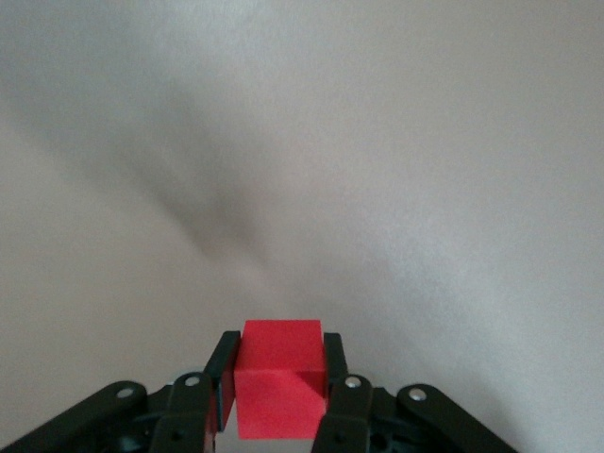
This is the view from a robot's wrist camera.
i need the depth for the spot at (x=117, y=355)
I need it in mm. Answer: Approx. 276 mm
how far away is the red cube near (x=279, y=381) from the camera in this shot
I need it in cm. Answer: Approx. 13.5 cm
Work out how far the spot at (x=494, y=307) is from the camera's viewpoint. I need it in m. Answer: Approx. 0.271 m
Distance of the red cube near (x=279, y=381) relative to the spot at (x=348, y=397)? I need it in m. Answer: Approx. 0.036 m
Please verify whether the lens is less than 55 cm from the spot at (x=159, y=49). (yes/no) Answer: Yes
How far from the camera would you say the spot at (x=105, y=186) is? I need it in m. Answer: Approx. 0.244 m
